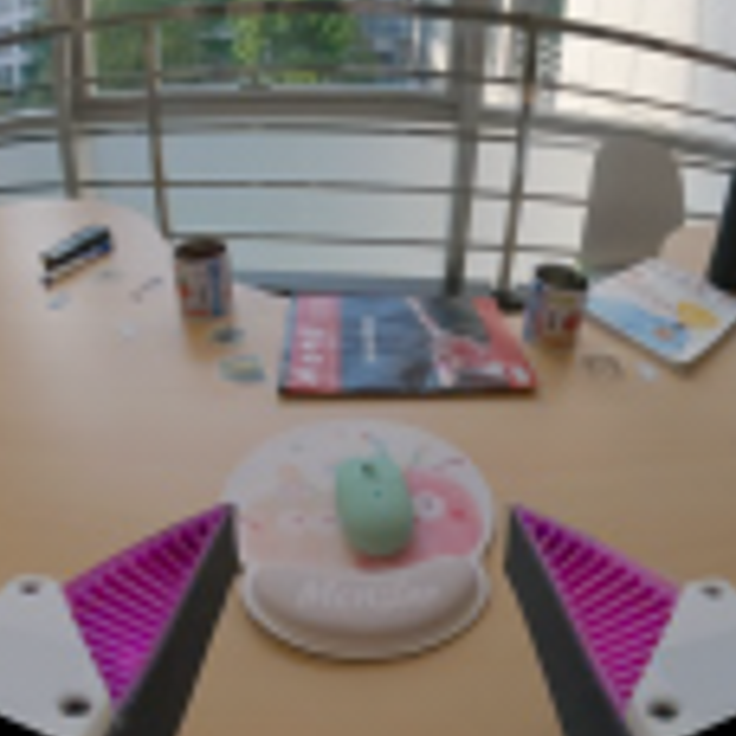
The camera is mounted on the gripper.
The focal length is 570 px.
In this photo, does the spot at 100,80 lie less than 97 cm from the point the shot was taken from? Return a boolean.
False
